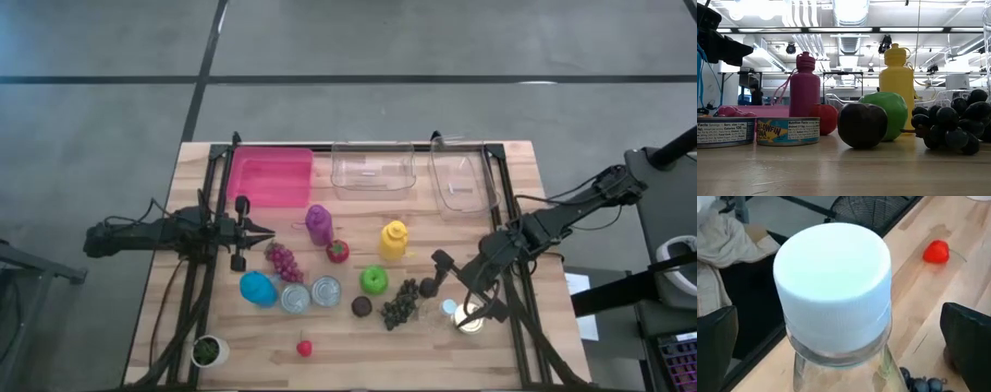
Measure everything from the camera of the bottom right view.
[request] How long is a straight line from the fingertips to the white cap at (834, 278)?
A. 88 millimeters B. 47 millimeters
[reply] B. 47 millimeters
